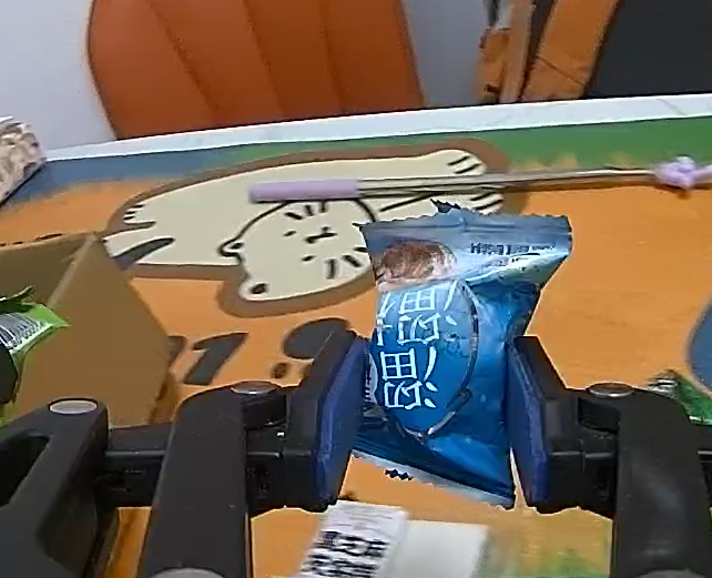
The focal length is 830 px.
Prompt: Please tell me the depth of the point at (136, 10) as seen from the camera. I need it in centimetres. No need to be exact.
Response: It's 116cm away.

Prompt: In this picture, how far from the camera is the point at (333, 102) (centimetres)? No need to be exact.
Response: That's 120cm.

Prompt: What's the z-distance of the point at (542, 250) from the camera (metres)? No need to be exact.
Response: Maybe 0.14m.

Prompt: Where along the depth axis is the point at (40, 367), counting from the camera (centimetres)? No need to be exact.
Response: 32cm.

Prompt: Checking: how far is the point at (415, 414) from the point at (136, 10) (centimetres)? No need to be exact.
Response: Best guess: 117cm.

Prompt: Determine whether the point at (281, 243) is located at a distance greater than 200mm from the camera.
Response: yes

